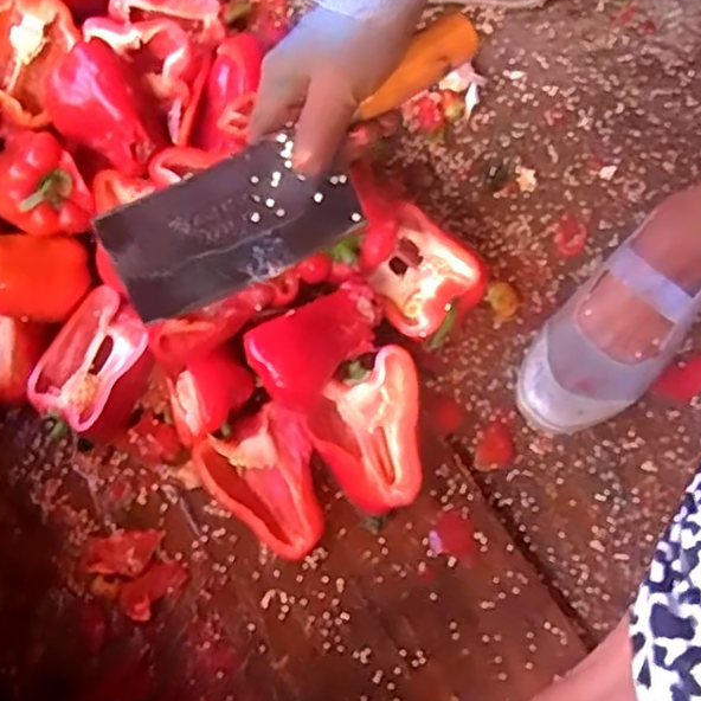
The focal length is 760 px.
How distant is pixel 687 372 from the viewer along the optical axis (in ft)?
2.043

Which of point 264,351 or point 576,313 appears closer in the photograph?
point 264,351

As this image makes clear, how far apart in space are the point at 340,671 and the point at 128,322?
0.302 meters

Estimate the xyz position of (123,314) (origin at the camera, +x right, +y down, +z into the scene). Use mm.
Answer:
(-172, -27, 567)

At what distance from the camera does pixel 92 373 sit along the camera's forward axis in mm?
561

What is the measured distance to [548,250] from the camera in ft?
2.134

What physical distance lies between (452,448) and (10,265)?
0.370 metres

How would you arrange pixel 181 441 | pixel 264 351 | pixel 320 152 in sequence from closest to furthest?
pixel 320 152, pixel 264 351, pixel 181 441

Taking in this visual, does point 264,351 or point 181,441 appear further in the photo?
point 181,441

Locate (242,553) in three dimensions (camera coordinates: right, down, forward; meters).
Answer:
(-0.083, 0.154, 0.570)

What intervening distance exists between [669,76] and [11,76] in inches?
22.63

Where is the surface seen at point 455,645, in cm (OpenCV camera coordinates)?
(7.7, 21.7, 55.4)

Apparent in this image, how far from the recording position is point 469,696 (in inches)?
21.45

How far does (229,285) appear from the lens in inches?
18.40

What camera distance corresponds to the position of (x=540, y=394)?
58.4 centimetres

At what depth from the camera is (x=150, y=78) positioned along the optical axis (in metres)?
0.593

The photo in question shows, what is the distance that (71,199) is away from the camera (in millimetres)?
568

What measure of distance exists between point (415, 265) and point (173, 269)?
20.7 centimetres

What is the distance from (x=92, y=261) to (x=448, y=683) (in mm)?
419

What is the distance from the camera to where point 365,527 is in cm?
57.6

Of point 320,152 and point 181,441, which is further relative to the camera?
point 181,441

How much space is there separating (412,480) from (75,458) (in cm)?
26.3

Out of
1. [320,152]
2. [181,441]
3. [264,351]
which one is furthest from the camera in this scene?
[181,441]
